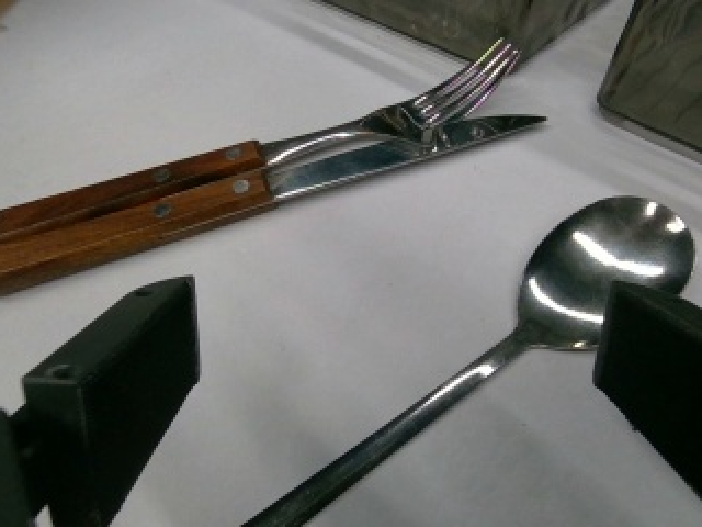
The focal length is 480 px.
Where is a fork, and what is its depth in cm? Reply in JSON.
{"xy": [404, 121], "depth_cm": 18.4}
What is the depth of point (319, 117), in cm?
19.7
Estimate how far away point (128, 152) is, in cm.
19.4
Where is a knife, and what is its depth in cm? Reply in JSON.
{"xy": [20, 262], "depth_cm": 14.9}
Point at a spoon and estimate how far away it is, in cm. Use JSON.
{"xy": [624, 240], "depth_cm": 12.7}
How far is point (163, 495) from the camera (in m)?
0.115
